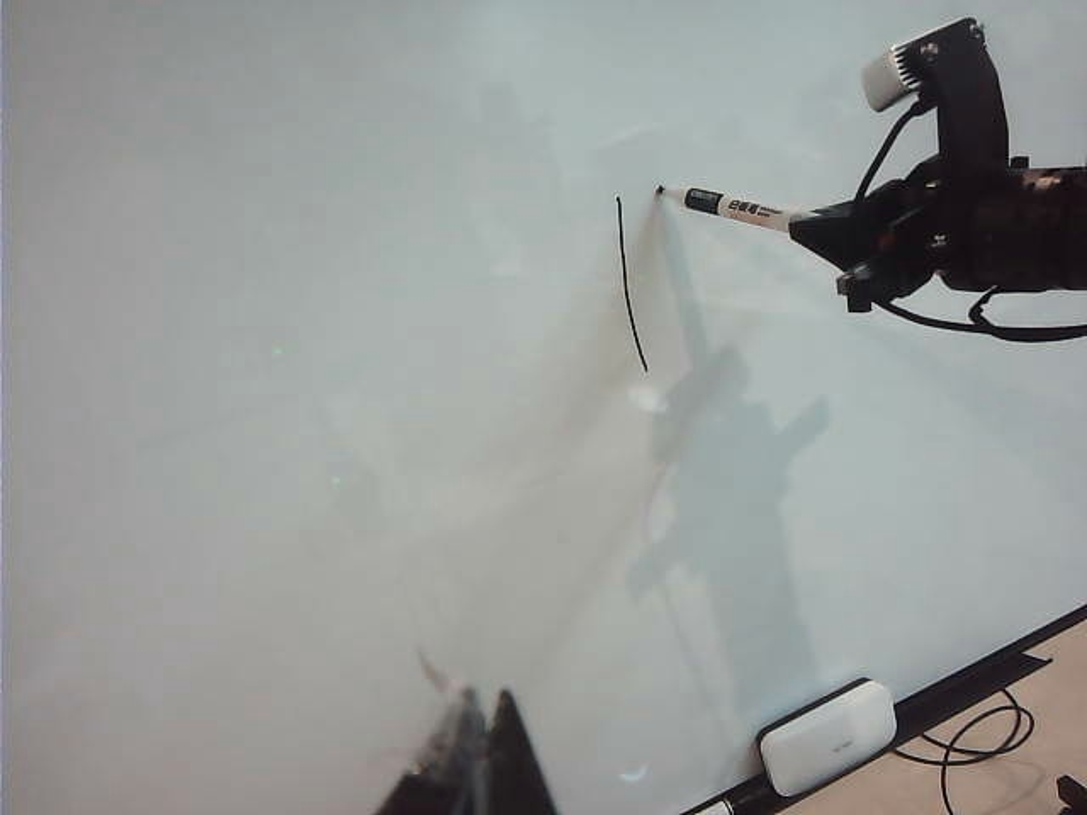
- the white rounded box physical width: 66 millimeters
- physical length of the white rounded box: 135 millimeters
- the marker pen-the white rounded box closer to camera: the marker pen
